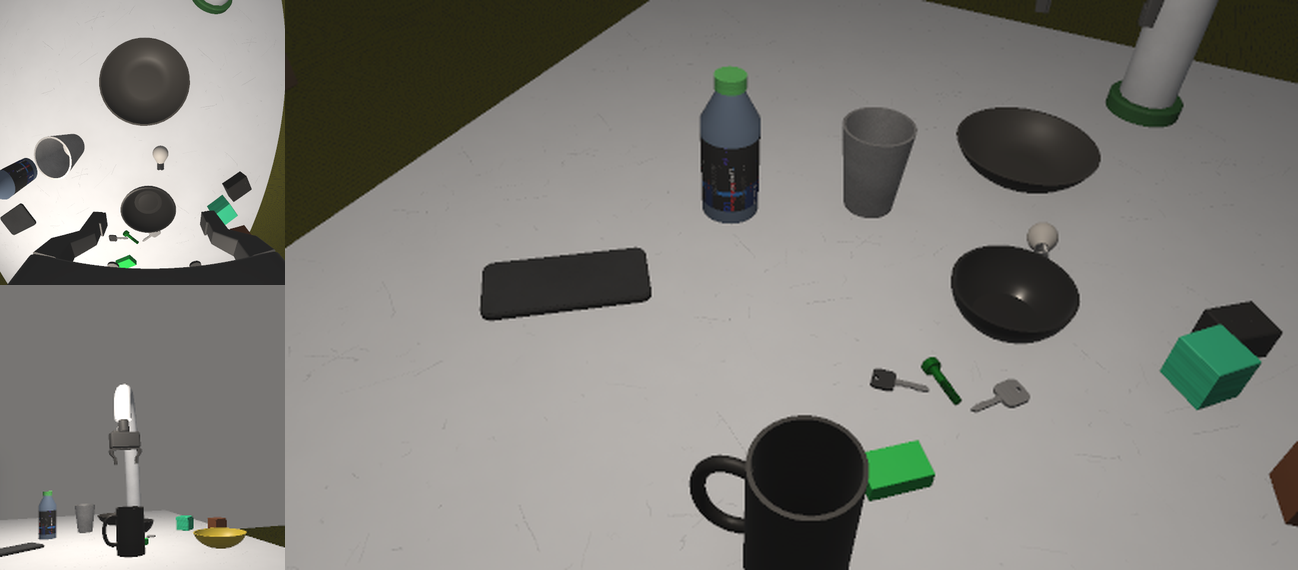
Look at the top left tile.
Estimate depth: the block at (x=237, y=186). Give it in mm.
The depth is 327 millimetres.
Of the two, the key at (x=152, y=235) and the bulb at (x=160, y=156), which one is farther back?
The key, it's more distant.
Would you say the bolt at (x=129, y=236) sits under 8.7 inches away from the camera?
no
